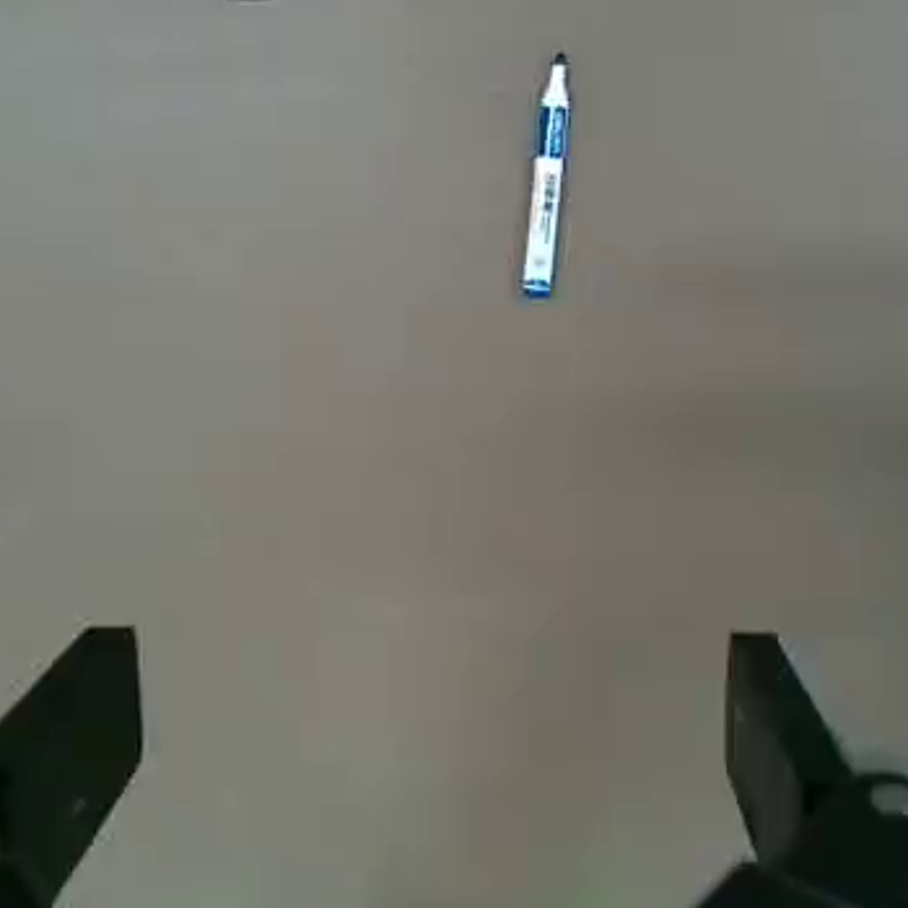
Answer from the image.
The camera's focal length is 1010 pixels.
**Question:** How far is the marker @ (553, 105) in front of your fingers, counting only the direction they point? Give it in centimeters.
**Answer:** roughly 42.6 cm

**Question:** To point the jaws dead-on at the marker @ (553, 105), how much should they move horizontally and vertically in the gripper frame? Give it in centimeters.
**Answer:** right: 3.5 cm; up: 11.8 cm

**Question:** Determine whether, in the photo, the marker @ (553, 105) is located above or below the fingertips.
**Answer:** above

